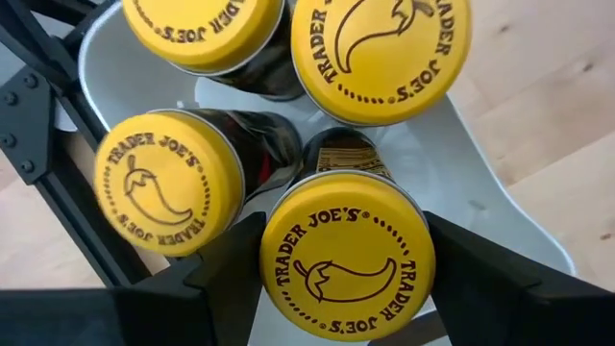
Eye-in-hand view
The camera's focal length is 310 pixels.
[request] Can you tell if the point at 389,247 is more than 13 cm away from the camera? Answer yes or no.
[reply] no
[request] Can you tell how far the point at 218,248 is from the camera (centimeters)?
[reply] Estimated at 7.7 cm.
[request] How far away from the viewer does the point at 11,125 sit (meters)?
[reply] I'd say 0.207 m.
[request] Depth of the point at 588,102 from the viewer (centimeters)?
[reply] The depth is 17.6 cm.
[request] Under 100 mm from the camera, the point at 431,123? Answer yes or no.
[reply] no
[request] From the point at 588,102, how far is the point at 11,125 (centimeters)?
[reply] Close to 36.2 cm.
